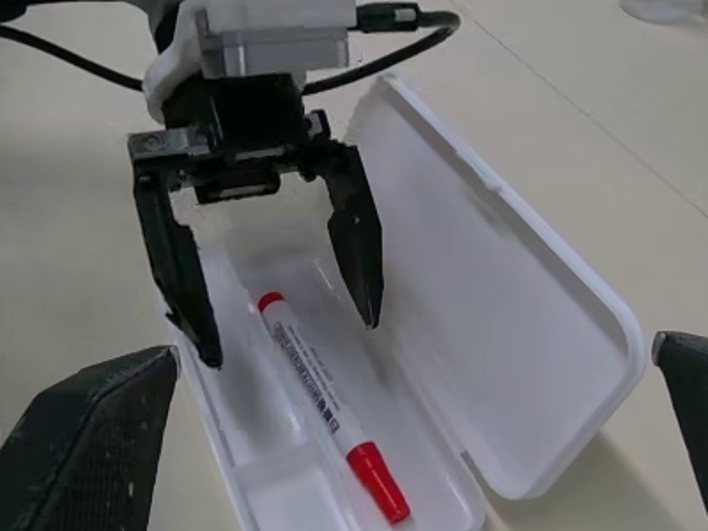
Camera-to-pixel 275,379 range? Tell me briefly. About 31.4cm.
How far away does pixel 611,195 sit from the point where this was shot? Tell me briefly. It's 42.3cm away.
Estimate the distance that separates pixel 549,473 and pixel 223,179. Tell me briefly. ~16.4cm
